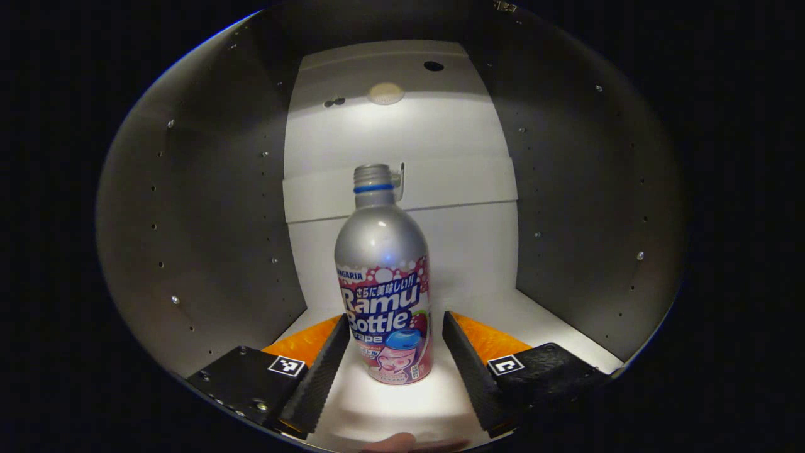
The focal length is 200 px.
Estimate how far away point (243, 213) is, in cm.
17.4
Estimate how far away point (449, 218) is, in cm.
26.0
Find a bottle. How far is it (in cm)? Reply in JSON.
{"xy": [385, 283], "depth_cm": 11.0}
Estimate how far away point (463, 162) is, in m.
0.252
